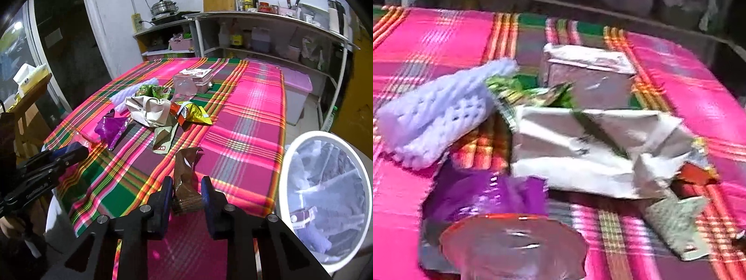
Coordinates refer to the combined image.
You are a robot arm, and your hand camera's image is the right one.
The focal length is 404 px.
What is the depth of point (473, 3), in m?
1.269
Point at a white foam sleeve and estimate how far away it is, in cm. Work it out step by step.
Pixel: (432, 122)
Endpoints: (436, 78), (464, 135)
Apparent size = √((464 - 436)² + (135 - 78)²) = 64 px
Actual size ≈ 3.7 cm
Distance = focal length · actual size / apparent size = 404 · 3.7 / 64 = 23.4 cm
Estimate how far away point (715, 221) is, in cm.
22.2
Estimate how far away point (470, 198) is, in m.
0.162
